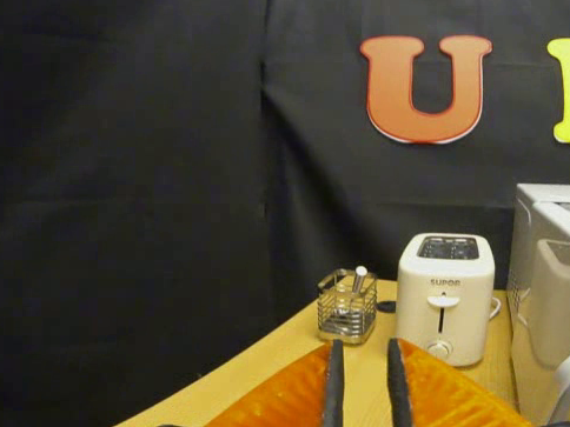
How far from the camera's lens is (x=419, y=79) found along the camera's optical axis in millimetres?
779

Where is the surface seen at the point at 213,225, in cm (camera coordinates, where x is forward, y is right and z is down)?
(83.8, -16.2, 3.2)

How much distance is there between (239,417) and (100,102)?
27.73 inches

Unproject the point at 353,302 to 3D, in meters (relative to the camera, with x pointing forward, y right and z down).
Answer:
(0.504, 0.091, 0.142)

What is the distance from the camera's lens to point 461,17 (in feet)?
2.36

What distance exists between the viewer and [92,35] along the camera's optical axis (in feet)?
1.93

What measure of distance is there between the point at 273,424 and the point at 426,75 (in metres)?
0.87

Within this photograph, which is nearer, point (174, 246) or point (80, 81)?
point (80, 81)

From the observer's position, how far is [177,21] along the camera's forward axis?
69.8 centimetres

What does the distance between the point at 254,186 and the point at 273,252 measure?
0.649ft

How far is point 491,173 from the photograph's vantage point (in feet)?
2.40

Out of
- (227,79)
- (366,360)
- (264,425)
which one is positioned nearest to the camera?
(264,425)

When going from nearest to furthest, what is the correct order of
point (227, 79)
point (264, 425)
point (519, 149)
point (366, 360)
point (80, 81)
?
point (264, 425) → point (366, 360) → point (80, 81) → point (519, 149) → point (227, 79)

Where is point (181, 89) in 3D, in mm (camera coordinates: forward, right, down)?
(742, -230, -286)

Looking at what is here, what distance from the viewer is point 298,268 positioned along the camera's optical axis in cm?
94.4

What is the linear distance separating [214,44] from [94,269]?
23.61 inches

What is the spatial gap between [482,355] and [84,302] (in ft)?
2.28

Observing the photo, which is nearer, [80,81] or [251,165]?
[80,81]

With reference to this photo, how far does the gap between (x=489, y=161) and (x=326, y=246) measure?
17.81 inches

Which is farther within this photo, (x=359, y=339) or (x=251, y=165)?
(x=251, y=165)

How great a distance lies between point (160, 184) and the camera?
0.74m

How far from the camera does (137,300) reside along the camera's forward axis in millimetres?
730

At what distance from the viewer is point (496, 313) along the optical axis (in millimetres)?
538
